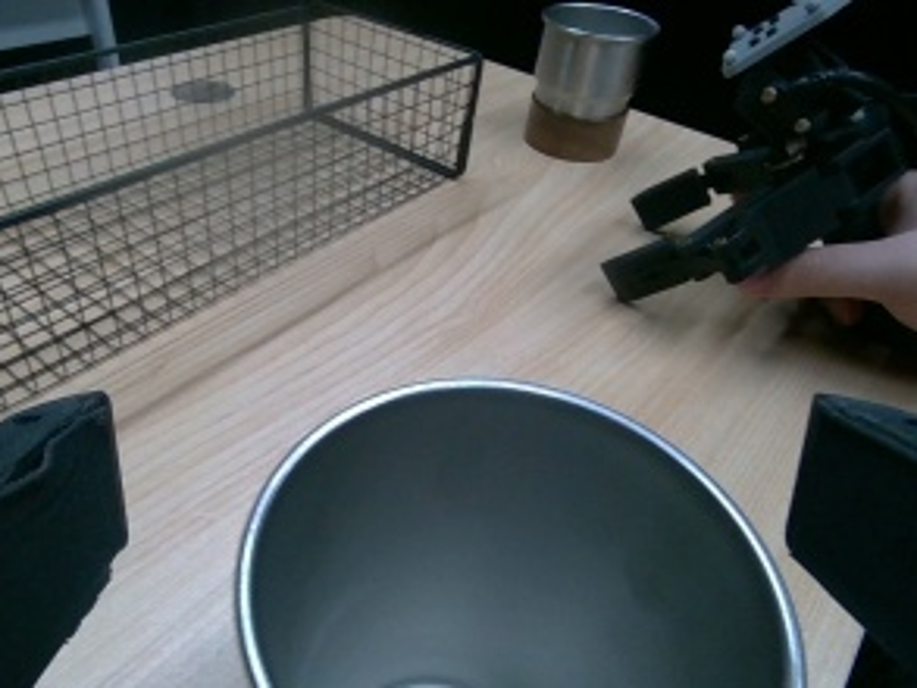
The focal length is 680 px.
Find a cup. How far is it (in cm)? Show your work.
Location: (580, 117)
Edges: (537, 75), (633, 89)
Apparent span = √((633 - 537)² + (89 - 75)²) = 97 px
Physical span ≈ 6.4 cm
Depth = focal length · physical span / apparent span = 680 · 6.4 / 97 = 44.9 cm
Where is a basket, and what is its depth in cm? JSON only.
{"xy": [4, 217], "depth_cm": 22.6}
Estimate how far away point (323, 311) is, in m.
0.332
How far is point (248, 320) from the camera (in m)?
0.323
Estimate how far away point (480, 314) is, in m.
0.338
